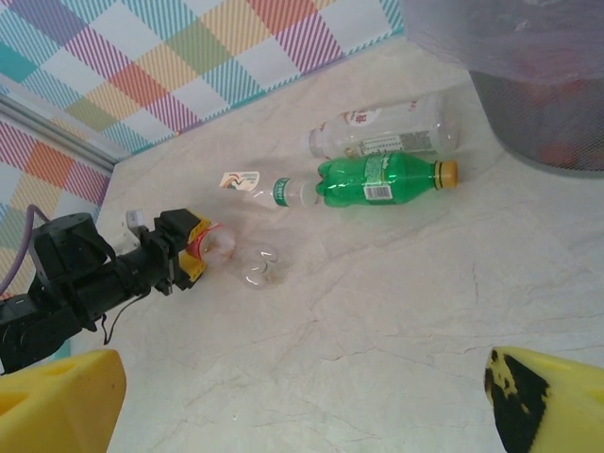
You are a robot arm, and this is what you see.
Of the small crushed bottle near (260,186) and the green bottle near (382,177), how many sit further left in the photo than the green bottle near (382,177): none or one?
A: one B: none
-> A
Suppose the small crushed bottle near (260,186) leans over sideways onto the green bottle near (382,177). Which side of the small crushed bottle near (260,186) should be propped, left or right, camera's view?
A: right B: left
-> A
